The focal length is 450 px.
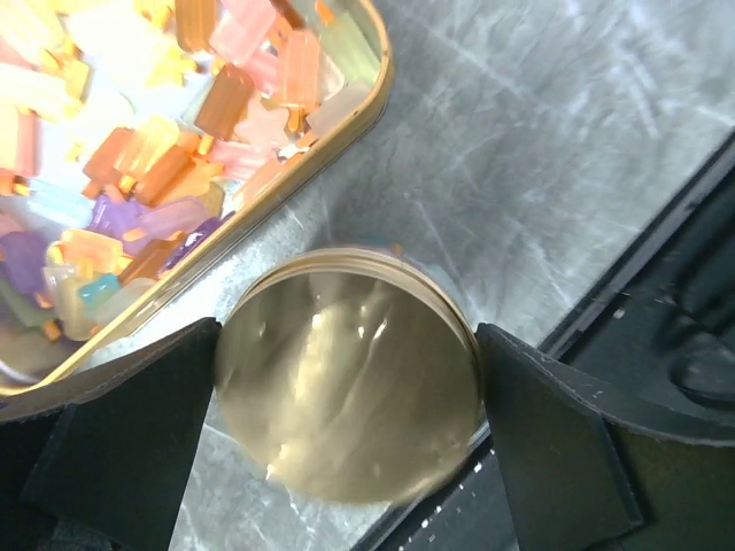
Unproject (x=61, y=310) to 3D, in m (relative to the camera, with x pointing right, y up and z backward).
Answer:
(-0.129, -0.014, -0.188)

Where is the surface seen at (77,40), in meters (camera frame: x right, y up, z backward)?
(-0.113, 0.093, -0.174)

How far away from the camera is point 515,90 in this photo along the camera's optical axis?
0.183 meters

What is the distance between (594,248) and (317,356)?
5.49 inches

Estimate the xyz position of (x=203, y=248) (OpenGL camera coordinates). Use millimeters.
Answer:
(-52, 10, -143)

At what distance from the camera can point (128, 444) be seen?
91 millimetres

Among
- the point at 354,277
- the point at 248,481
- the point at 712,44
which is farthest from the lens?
the point at 248,481

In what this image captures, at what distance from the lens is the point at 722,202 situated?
190mm

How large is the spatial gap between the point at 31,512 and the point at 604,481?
8.8 cm

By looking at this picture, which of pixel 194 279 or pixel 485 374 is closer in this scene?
pixel 485 374

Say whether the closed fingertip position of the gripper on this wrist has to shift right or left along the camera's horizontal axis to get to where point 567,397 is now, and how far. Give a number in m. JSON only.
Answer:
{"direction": "right", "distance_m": 0.044}

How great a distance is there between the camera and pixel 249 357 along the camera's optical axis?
12.9cm

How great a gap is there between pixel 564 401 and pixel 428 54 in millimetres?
150

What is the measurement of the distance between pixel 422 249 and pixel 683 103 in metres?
0.123

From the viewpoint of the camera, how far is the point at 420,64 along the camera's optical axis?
0.182 m

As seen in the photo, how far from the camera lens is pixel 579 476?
0.078 meters

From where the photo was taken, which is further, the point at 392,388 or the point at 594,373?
the point at 594,373

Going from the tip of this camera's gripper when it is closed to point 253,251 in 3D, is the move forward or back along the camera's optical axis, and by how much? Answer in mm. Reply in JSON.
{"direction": "forward", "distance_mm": 52}

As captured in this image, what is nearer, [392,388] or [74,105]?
[392,388]

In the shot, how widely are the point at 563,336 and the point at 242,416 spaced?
14.8cm

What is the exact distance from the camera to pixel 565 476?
0.273ft

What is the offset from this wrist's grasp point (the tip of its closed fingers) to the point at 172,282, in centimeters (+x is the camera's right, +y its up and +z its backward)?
(-6.3, 1.6, -1.0)

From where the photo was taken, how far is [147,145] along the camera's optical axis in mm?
180

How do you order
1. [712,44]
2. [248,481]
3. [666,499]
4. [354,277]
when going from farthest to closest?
[248,481] → [712,44] → [354,277] → [666,499]

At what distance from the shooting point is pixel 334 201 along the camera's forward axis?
0.640ft

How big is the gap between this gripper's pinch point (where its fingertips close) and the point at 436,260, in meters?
0.068

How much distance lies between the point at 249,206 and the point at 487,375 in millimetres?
89
